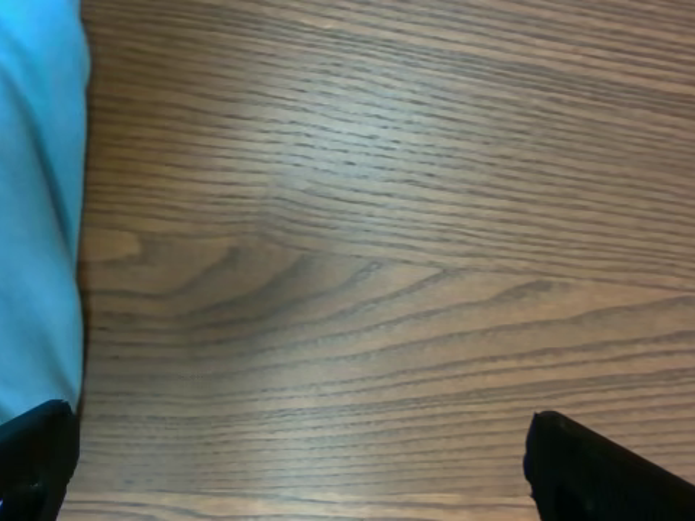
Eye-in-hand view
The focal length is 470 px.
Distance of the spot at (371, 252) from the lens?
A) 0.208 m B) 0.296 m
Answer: A)
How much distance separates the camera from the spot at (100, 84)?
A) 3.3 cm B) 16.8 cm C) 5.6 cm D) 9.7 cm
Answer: B)
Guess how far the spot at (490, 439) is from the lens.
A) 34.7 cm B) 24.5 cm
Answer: B)
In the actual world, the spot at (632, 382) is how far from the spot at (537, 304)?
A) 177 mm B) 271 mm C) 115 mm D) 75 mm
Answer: D)
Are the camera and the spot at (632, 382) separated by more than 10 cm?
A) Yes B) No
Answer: A)
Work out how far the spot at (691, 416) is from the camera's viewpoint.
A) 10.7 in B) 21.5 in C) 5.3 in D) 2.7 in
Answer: A)
